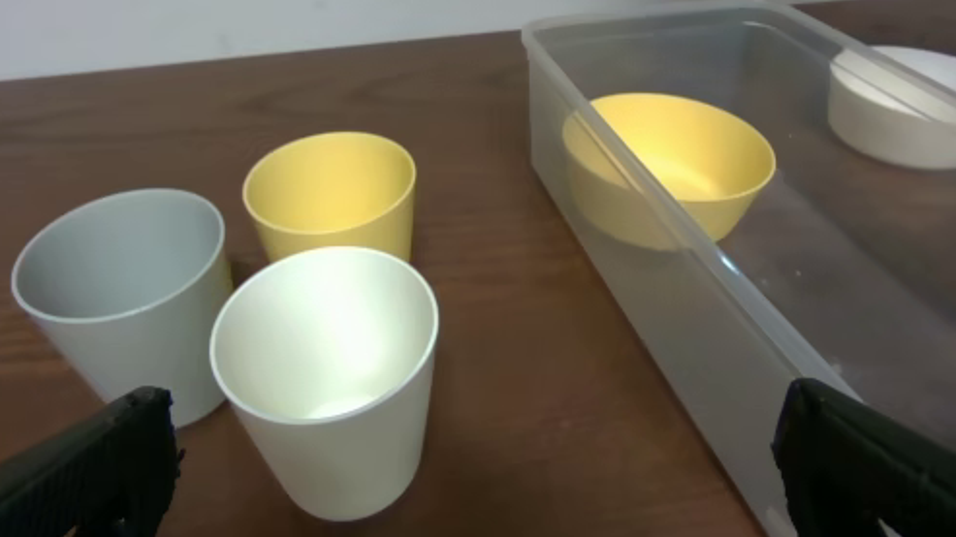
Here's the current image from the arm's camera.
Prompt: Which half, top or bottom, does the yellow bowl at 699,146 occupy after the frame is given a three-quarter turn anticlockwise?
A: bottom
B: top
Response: A

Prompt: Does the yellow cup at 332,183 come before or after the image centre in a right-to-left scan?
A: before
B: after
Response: B

